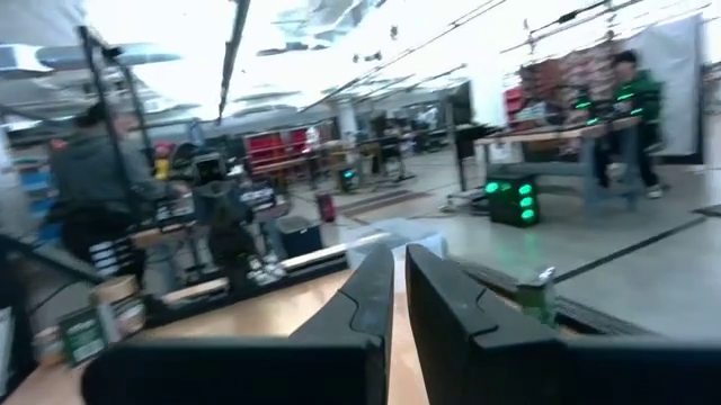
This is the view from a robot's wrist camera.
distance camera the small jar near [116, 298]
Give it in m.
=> 0.613 meters.
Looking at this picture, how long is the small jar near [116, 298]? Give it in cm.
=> 10.2 centimeters.
